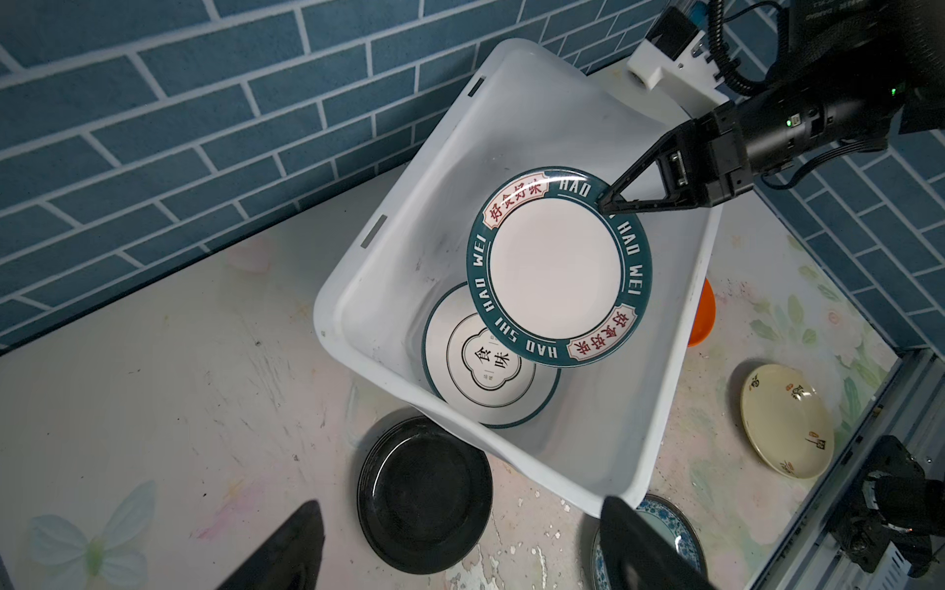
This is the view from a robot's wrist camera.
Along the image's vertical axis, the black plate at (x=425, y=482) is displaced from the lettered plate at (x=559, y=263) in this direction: down.
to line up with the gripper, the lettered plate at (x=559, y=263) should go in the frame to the left.
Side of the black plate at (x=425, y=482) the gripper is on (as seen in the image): right
